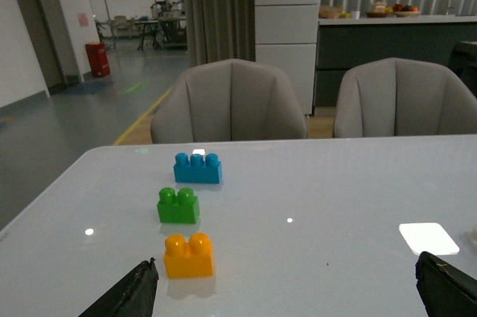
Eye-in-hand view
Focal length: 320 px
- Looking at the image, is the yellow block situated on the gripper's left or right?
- Left.
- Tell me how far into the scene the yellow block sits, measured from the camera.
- ~0.423 meters.
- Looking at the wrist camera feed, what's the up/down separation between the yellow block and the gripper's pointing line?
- Down by 0.223 meters.
